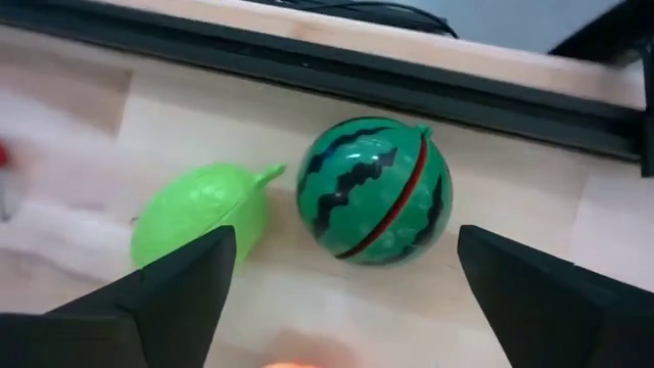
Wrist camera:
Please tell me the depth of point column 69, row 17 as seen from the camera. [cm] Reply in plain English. I'd say 18.2cm.
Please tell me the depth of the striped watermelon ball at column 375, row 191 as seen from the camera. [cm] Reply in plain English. I'd say 12.4cm.
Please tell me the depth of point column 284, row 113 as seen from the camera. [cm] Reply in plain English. I'd say 17.8cm.
